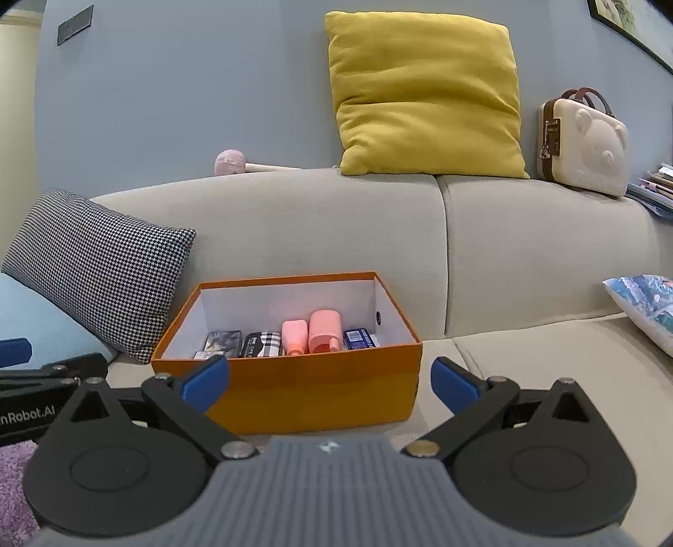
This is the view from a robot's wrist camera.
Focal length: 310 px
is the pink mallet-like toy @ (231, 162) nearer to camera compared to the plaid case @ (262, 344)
no
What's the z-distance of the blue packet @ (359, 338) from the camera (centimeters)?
Around 47.8 centimeters.
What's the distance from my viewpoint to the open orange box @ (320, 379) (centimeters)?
It's about 29.9 centimeters away.
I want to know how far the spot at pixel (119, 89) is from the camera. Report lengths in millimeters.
It's about 536 millimeters away.
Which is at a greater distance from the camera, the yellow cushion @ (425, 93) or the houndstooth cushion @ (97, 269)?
I think the yellow cushion.
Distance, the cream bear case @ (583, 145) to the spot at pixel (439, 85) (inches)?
My estimate is 13.6 inches.
